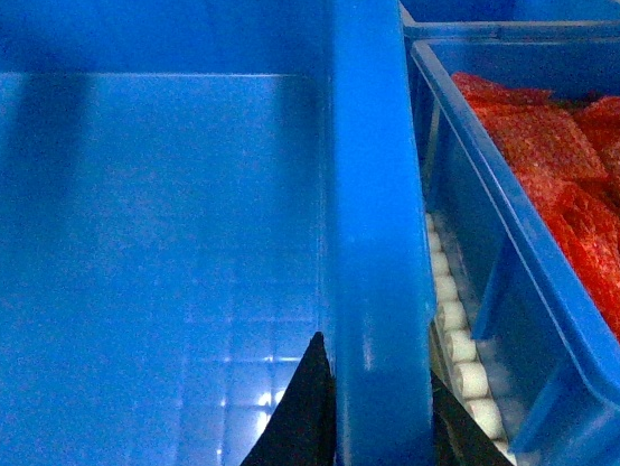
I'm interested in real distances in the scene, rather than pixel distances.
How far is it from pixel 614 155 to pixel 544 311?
0.975 feet

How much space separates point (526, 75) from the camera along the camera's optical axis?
1.853 feet

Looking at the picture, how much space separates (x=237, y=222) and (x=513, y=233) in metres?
0.170

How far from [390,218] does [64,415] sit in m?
0.212

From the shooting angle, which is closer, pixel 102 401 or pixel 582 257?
pixel 102 401

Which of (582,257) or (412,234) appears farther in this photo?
(582,257)

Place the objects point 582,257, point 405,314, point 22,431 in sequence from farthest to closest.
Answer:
point 582,257 > point 22,431 > point 405,314

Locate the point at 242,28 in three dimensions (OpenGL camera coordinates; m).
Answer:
(-0.040, 0.121, -0.268)

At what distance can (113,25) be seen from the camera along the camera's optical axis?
266 millimetres

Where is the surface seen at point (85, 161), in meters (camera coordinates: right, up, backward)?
(-0.138, 0.044, -0.280)

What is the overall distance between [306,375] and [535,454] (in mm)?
287

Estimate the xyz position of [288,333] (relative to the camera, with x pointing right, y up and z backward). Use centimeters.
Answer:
(-1.1, -5.2, -23.2)

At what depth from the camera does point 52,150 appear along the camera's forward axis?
0.930 feet

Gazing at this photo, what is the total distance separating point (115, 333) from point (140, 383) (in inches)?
1.20

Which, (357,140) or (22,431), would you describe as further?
(22,431)

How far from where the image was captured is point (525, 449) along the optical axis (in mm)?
305

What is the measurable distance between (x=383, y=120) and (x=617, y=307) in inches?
12.30

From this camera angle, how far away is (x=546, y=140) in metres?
0.477

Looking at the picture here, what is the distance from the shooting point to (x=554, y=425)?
0.265 meters

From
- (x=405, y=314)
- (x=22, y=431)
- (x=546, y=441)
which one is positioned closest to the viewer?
(x=405, y=314)

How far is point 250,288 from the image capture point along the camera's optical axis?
0.803ft

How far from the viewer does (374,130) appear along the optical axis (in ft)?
0.297

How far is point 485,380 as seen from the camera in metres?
0.381
